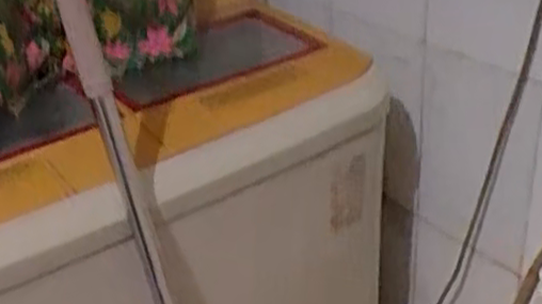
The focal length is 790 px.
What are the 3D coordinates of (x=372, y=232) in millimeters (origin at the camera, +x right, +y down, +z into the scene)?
(132, 104, 1030)

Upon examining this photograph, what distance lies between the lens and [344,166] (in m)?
0.971

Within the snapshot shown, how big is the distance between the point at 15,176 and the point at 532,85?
23.93 inches

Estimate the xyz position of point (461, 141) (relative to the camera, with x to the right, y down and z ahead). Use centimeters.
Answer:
(26.8, -1.5, 111.9)

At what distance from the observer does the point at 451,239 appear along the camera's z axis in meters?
1.219

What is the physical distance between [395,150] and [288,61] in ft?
0.818

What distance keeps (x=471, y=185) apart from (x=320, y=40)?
31.6 centimetres

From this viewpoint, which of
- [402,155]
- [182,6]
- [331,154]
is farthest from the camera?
[402,155]

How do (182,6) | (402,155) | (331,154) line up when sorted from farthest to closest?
(402,155)
(182,6)
(331,154)

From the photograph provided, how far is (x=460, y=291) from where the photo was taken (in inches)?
48.95

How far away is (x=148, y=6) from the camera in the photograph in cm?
107.4

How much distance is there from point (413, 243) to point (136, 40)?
1.800 ft

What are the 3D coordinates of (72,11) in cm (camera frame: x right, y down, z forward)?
(-19.2, -13.6, 76.0)

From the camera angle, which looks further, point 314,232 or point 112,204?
point 314,232

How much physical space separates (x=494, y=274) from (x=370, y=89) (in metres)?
0.396

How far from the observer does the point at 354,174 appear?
0.987 meters

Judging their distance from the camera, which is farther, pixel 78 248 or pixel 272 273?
pixel 272 273

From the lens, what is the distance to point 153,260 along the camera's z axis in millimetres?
855

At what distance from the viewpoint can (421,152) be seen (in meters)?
1.182

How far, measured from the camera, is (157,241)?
2.776 feet

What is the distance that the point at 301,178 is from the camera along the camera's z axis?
0.940 metres

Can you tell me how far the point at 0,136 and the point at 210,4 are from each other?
42.9 centimetres
